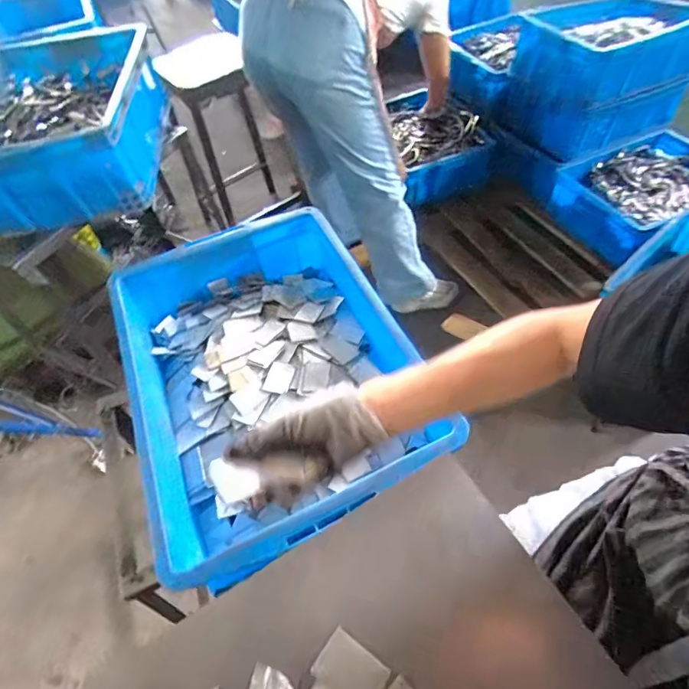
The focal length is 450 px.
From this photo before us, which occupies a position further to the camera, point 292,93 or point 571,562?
point 292,93

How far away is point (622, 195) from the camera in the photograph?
146.6 centimetres

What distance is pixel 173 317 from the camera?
0.804m

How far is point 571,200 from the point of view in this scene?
1.469 metres

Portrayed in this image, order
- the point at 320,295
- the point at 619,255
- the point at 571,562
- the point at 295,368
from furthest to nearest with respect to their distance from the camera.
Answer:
the point at 619,255 > the point at 320,295 > the point at 295,368 > the point at 571,562

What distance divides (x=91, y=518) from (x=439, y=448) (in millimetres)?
1126

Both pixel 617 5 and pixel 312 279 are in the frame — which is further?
pixel 617 5

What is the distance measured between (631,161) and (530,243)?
41.5cm

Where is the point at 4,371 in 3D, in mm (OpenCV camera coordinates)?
(-1073, 86, 1437)

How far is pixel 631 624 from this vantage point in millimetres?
366

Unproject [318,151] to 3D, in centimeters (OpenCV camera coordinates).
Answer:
(-7.0, -52.2, 123.3)

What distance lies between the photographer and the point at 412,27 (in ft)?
4.327

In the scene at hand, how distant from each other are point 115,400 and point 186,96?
119.4cm

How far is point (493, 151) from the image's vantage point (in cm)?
169.3

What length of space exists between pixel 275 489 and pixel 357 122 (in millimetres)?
1043

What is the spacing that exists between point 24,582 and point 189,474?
3.111ft

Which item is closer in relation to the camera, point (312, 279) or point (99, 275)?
point (312, 279)

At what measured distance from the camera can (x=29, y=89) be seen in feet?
3.117

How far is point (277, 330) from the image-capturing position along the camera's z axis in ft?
2.288

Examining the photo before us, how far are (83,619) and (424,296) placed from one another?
1282 mm

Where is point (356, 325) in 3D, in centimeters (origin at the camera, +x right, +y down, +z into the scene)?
(1.9, -3.0, 71.6)

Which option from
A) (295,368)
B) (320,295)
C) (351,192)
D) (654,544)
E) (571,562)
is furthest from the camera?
(351,192)

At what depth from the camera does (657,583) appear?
14.13 inches
